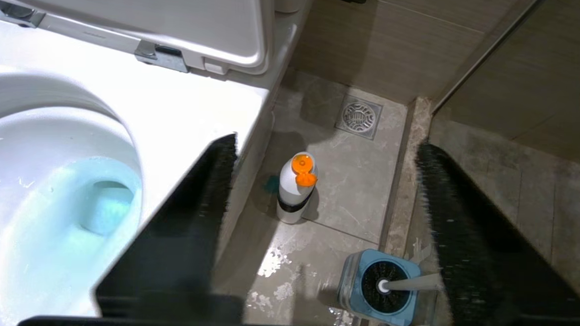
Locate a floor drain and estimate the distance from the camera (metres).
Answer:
(359, 117), 0.812 metres

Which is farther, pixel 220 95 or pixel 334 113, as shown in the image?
pixel 334 113

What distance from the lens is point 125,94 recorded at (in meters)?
0.33

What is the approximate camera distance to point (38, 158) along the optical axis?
426 mm

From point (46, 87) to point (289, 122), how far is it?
0.52 m

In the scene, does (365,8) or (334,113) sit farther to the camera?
(334,113)

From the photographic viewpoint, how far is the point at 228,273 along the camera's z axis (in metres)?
0.67

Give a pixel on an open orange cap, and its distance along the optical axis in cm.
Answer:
(302, 163), 47.4 cm

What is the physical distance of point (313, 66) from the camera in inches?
31.86

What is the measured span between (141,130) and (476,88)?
0.66m

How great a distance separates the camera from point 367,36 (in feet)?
2.17

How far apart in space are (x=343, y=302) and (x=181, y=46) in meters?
0.49

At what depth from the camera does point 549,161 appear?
0.78 meters

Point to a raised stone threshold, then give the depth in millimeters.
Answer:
(400, 193), 698 millimeters

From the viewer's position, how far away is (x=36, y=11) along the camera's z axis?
1.098 feet

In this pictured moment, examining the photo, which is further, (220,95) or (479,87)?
(479,87)

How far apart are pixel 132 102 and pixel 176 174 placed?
9.2cm

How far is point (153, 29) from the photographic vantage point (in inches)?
11.76

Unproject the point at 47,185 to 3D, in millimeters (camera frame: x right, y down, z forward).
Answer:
(-333, 32, 445)

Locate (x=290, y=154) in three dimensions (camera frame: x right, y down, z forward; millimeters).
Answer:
(1, -22, 766)
